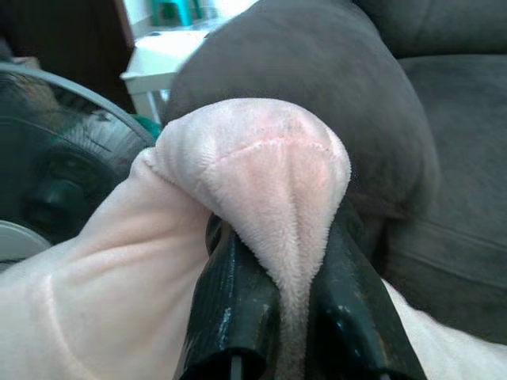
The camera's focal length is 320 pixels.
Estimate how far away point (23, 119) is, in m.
0.32
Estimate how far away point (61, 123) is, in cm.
33.5
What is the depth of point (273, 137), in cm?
6.2
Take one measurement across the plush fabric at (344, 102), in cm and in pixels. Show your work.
Actual size ≈ 25.0 cm
Endpoints: (207, 38), (434, 145)
Apparent size = √((434 − 207)² + (145 − 38)²) = 251 px
